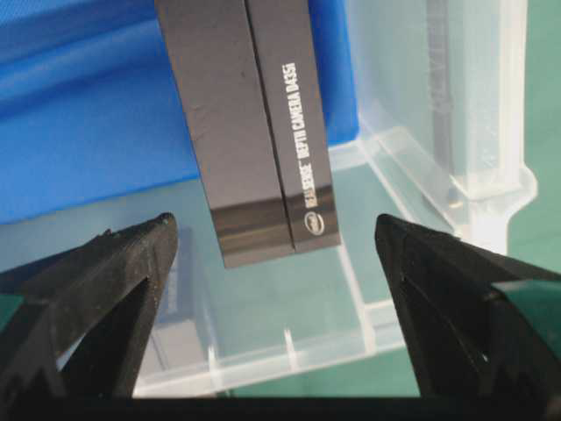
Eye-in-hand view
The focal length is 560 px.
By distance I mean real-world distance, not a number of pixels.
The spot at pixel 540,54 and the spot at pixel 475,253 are 0.278 m apart.
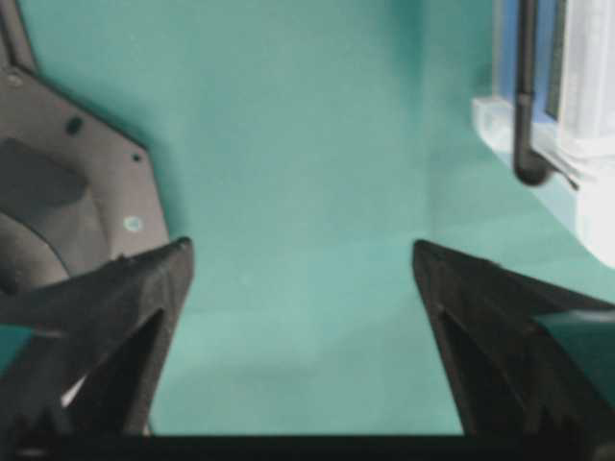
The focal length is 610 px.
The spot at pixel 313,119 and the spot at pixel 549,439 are 0.324 m apart.
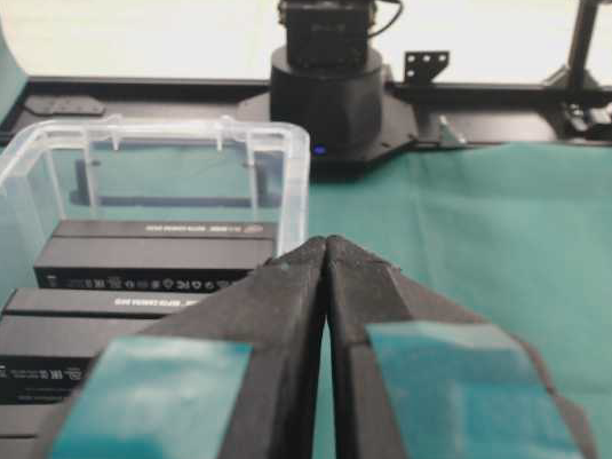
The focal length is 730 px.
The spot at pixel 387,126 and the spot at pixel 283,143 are 0.284 m apart.
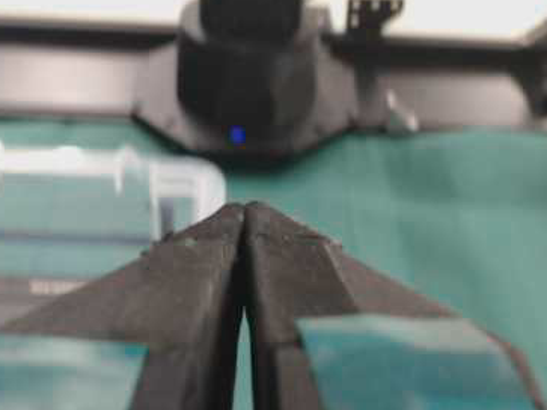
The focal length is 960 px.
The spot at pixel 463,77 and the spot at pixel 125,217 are 0.416 m apart.
